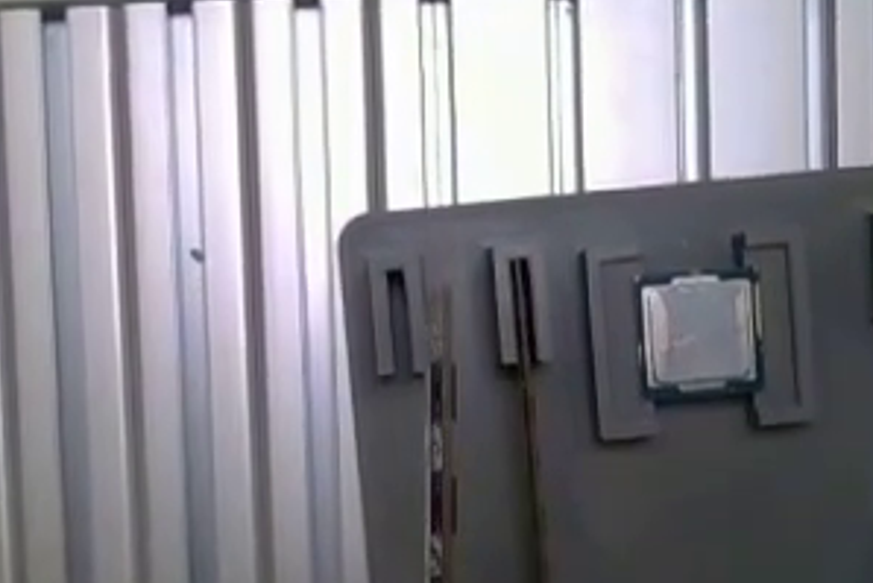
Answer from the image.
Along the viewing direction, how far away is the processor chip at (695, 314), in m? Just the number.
0.338

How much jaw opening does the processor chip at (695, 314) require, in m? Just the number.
0.034

